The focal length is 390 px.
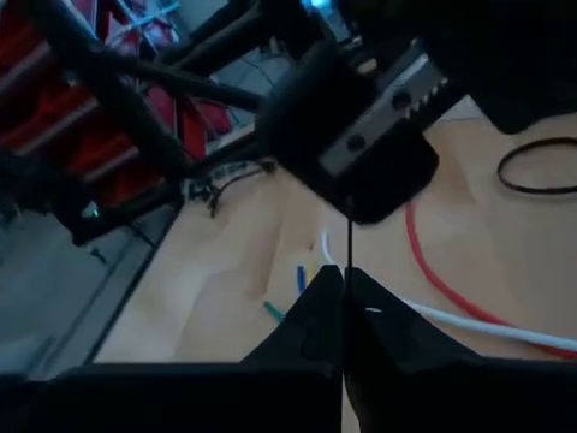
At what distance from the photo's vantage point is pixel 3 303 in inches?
124.09

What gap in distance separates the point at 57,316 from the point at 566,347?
2.90 metres

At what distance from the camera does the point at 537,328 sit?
7.39 inches

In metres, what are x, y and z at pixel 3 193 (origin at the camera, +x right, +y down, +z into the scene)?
(-0.478, -0.039, 0.663)

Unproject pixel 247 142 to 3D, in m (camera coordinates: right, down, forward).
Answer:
(-0.060, -0.108, 0.574)

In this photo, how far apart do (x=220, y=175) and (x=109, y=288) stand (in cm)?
222.5

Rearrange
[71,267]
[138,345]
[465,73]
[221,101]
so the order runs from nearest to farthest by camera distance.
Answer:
[465,73] → [138,345] → [221,101] → [71,267]

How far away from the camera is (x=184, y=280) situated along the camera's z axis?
0.42m

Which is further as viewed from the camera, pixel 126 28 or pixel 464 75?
pixel 126 28

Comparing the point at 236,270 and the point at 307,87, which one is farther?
the point at 236,270

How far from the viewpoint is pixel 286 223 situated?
0.39 m

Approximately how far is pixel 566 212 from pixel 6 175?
76.1 centimetres

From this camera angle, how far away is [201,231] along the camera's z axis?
488 millimetres

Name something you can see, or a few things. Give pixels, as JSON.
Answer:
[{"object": "looped black tie", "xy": [573, 168]}, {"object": "thin black strip", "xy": [350, 241]}]

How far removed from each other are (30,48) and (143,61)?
2.01 metres

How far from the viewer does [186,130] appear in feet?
7.49

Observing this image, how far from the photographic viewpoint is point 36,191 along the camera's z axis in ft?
2.20

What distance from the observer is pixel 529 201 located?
0.25m
